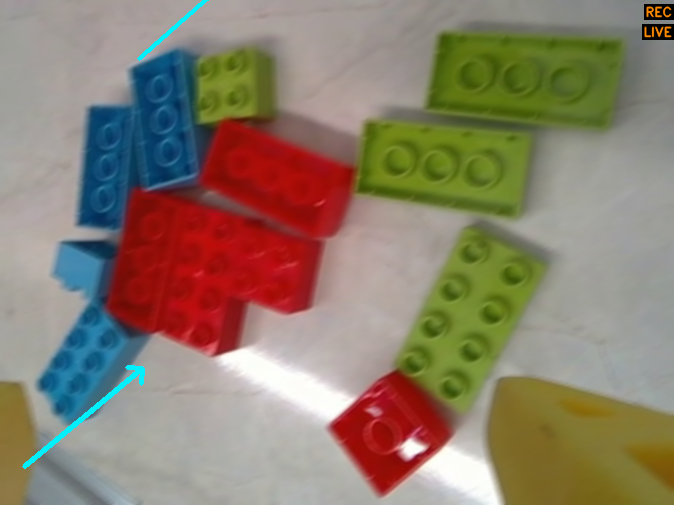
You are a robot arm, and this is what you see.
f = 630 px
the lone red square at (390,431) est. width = 1.4 inches.
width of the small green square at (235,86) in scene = 1.4 inches.
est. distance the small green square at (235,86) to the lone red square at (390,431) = 6.1 inches.
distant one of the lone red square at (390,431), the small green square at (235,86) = The small green square.
